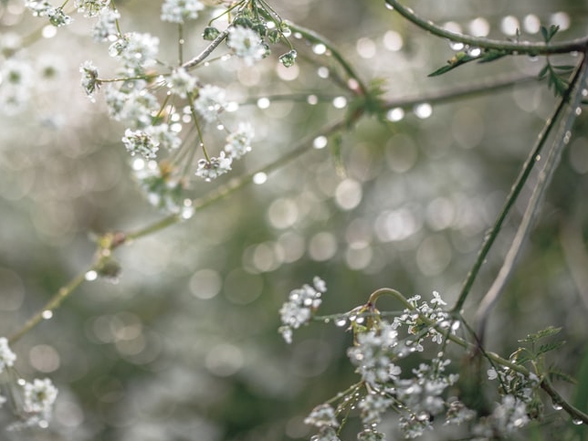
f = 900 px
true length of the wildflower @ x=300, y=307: 1.4 cm
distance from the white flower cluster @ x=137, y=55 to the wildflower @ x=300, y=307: 6.4 cm
